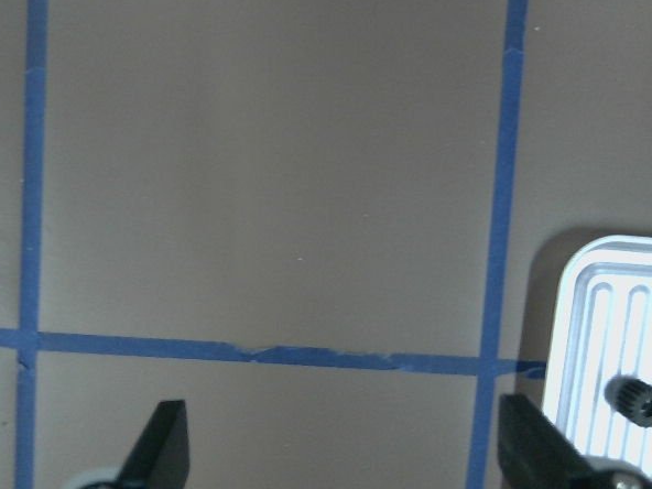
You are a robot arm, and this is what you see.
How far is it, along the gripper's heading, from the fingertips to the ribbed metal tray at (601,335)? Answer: Roughly 4.3in ahead of the tips.
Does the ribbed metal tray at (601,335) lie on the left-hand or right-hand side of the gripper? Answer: Pretty sure it's right.
